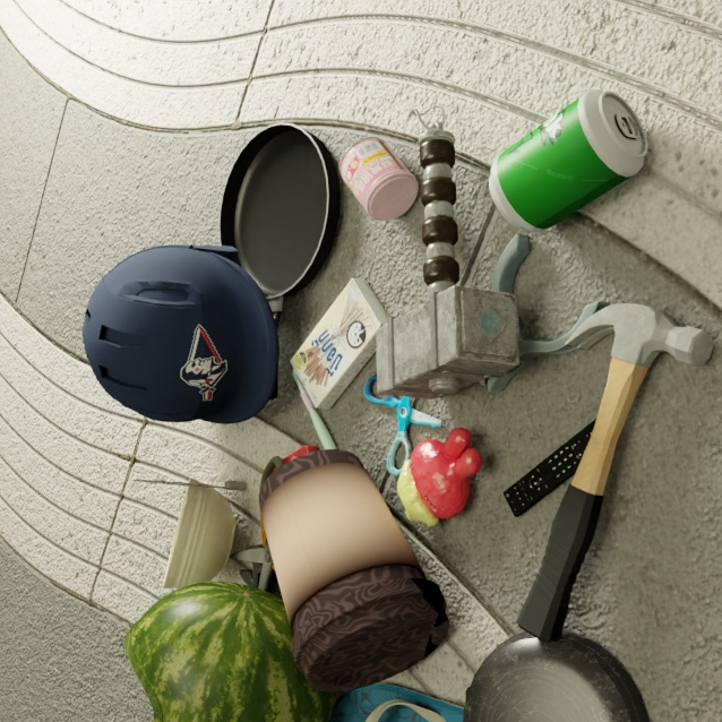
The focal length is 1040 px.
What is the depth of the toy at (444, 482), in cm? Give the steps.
Edges: (432, 438), (432, 526)
Real span parallel to the image plane ≈ 9.6 cm
Span in the image = 526 - 438 = 88 px
Distance = focal length × real span / span in the image = 1040 × 9.6 / 88 = 113.5 cm
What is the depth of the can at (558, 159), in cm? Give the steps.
Edges: (497, 209), (637, 116)
Real span parallel to the image plane ≈ 16.1 cm
Span in the image = √((637 - 497)² + (209 - 116)²) = 168 px
Distance = focal length × real span / span in the image = 1040 × 16.1 / 168 = 99.7 cm
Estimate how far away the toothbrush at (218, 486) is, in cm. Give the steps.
Edges: (135, 478), (247, 487)
Real span parallel to the image plane ≈ 14.5 cm
Span in the image = √((247 - 135)² + (487 - 478)²) = 112 px
Distance = focal length × real span / span in the image = 1040 × 14.5 / 112 = 134.6 cm
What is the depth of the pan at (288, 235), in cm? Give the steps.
Edges: (276, 125), (276, 321)
Real span parallel to the image plane ≈ 25.3 cm
Span in the image = 321 - 125 = 196 px
Distance = focal length × real span / span in the image = 1040 × 25.3 / 196 = 134.2 cm
